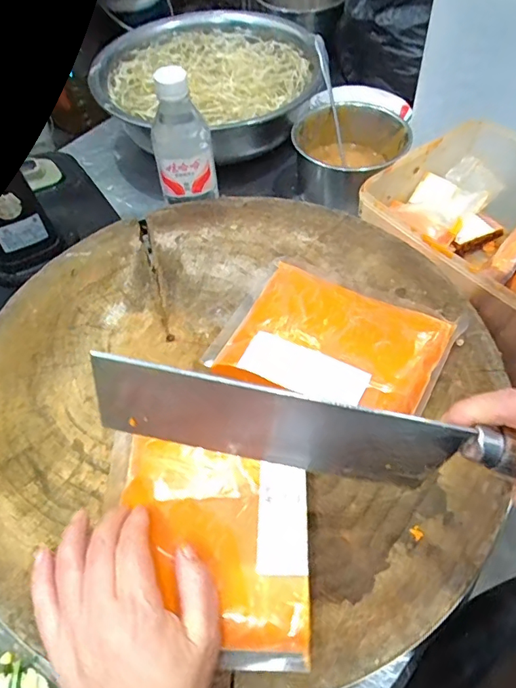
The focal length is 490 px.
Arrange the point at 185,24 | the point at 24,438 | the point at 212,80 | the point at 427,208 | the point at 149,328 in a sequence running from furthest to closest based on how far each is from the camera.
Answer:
the point at 185,24 → the point at 212,80 → the point at 427,208 → the point at 149,328 → the point at 24,438

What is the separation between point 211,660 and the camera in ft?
0.888

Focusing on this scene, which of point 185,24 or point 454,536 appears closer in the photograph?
point 454,536

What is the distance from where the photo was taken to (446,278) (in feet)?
1.566

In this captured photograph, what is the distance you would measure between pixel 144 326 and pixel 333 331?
176 millimetres

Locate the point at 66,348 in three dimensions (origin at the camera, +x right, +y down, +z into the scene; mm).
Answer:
(-173, 4, 444)

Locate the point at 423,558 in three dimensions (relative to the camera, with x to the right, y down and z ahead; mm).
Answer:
(112, 145, 331)

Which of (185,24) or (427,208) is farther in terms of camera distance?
(185,24)

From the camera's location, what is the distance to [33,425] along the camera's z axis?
401mm

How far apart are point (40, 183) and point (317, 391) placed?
1.612 feet

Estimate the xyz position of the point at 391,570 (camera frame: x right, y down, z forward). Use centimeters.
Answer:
(8.9, 15.1, 32.7)

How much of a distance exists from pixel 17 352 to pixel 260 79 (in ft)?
1.778

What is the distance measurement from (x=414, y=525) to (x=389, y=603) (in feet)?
0.180

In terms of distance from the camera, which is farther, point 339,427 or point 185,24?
point 185,24

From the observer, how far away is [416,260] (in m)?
0.491

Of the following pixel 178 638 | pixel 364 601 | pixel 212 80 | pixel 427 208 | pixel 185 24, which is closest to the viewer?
pixel 178 638

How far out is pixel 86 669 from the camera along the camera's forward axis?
259 millimetres

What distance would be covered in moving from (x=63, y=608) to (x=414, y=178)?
56.4 centimetres

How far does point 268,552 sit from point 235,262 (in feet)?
0.950

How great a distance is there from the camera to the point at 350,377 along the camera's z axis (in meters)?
0.381

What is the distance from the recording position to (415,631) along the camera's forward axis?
1.003 feet

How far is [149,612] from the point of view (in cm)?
26.4

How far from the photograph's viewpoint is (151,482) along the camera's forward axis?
345mm
